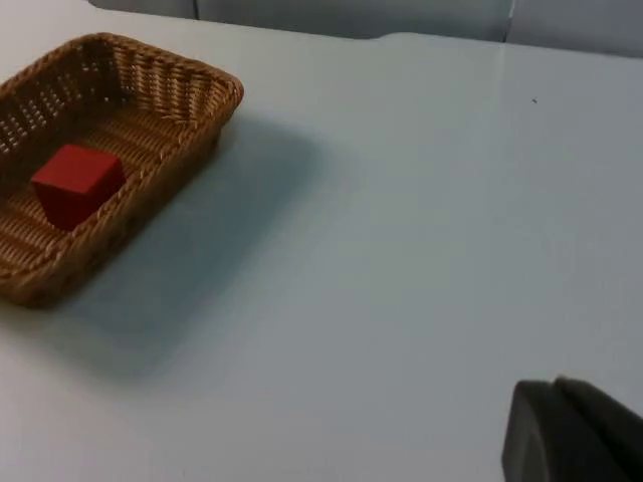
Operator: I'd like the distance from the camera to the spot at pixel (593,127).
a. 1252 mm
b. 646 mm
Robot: b.
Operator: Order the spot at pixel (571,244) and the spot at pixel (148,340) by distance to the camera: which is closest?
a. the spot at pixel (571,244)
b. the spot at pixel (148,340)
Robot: b.
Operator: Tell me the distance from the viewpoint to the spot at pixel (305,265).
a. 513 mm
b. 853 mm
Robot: a.
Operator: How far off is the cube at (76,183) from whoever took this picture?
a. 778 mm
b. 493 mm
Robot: b.
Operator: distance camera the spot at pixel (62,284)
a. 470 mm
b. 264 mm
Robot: a.
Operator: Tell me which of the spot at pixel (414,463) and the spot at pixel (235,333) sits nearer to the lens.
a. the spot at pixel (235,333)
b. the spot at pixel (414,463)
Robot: b.
